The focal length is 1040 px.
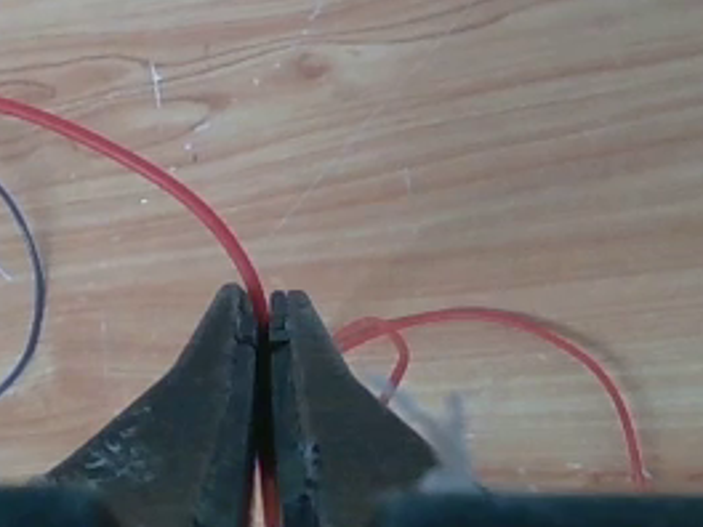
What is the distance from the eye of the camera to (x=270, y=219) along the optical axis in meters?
0.280

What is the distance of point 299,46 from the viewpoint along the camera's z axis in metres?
0.286

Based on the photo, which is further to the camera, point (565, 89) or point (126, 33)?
point (126, 33)

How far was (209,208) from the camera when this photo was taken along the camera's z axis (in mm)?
284

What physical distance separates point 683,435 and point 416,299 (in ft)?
0.227

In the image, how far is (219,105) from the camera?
289 millimetres

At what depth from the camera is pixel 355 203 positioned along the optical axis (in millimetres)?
275

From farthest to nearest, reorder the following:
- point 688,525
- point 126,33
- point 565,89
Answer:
1. point 126,33
2. point 565,89
3. point 688,525

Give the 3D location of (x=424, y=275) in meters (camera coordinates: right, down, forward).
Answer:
(0.018, 0.003, 0.267)

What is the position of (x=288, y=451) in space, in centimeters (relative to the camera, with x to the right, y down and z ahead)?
(-0.6, 1.6, 9.2)

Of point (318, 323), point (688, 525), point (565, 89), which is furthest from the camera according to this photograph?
point (565, 89)

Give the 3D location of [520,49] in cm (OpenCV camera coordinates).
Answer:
(4.4, -5.6, 27.0)

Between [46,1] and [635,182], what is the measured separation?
0.597 feet

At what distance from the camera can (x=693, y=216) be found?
253mm

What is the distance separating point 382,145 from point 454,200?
0.081ft

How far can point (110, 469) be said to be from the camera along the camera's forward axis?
0.084 meters

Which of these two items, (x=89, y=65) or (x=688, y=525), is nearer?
(x=688, y=525)

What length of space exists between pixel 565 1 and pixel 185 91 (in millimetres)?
108

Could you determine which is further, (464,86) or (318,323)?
(464,86)

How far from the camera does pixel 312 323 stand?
0.131 m

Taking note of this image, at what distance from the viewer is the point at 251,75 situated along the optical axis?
0.288 meters

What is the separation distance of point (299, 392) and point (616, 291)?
165 millimetres
